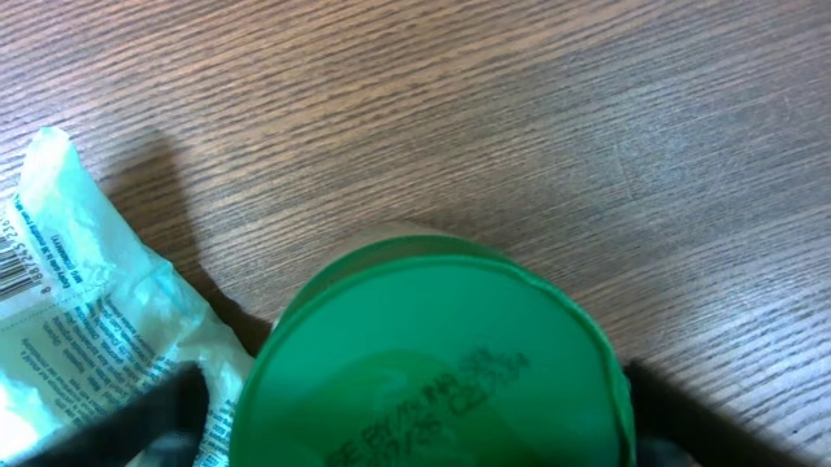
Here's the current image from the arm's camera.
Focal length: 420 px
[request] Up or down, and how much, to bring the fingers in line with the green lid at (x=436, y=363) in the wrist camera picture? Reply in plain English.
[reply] Moving 2.3 centimeters up aligns it.
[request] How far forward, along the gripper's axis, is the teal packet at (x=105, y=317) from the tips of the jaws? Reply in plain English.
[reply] Around 2.2 centimeters to go.
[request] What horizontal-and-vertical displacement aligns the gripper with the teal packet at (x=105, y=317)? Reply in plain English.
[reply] 8.5 centimeters to the left and 0.1 centimeters up.
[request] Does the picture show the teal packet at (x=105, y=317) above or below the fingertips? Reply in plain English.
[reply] The teal packet at (x=105, y=317) appears above the fingertips in the picture.
